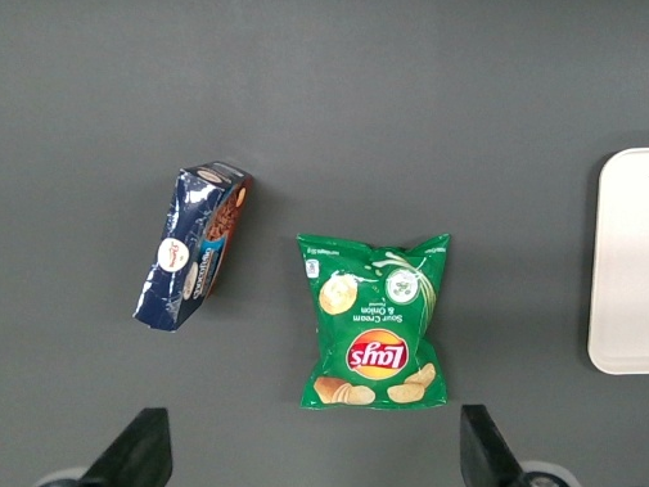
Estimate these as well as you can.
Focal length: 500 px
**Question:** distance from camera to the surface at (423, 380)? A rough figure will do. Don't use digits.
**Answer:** Five hundred thirty-three millimetres

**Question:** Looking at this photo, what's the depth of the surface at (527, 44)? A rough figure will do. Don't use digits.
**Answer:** Five hundred two millimetres

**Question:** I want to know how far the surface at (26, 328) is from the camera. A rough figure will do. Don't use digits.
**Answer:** Five hundred ninety-four millimetres

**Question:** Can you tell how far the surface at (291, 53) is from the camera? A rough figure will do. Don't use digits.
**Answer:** Five hundred eighteen millimetres

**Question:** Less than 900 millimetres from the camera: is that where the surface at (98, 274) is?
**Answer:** Yes

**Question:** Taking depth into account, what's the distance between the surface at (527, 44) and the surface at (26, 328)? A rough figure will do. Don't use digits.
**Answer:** Six hundred forty millimetres

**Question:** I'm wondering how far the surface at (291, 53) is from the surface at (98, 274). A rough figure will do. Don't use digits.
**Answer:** Three hundred twenty-seven millimetres

